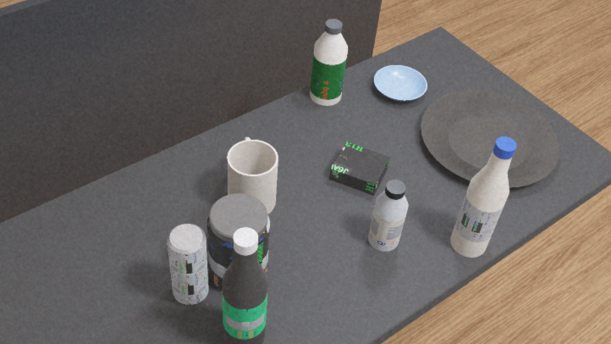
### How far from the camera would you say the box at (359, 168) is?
About 1.27m.

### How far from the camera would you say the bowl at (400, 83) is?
About 1.47m.

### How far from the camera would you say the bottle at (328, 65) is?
About 1.34m.

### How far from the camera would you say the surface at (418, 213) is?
About 1.24m.

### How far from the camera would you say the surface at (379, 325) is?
About 1.09m.

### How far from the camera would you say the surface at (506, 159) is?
About 1.04m.

